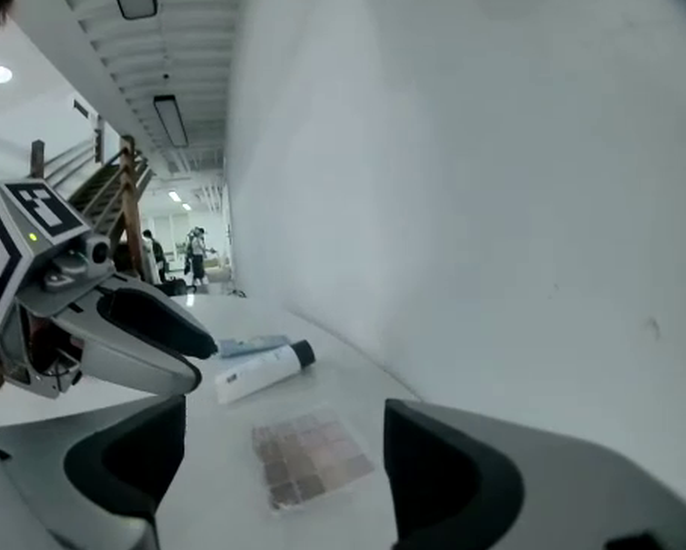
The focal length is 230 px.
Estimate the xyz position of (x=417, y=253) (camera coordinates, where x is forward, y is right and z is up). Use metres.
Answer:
(0.203, 0.066, 0.019)

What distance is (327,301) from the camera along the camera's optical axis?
37.4cm

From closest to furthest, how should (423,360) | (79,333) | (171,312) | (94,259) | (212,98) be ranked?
(79,333)
(94,259)
(171,312)
(423,360)
(212,98)

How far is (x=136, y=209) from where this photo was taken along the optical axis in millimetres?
1713

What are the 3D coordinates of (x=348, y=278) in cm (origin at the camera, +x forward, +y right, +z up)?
(31.4, 0.7, -0.5)

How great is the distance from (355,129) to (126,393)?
0.417 metres

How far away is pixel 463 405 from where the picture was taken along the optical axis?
162 millimetres

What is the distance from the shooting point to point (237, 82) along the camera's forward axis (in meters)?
1.061

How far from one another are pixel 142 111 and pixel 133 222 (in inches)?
48.81

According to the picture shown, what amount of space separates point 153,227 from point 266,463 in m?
4.135

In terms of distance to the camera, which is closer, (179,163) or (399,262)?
(399,262)

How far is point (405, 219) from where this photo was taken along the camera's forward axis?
211 mm

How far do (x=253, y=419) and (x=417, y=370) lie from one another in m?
0.159

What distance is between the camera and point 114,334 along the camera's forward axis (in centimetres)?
8.0

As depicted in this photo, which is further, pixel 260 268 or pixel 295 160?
pixel 260 268

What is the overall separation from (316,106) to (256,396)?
41.2 cm

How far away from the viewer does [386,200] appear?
23.0cm

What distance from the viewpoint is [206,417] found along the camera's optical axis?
0.164m

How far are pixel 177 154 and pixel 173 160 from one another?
0.274m

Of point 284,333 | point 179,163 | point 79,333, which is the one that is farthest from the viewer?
point 179,163

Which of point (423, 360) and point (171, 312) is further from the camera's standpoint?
point (423, 360)

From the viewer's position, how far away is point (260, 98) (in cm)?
62.6

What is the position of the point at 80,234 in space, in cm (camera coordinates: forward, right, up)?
(9.3, -18.2, 3.3)
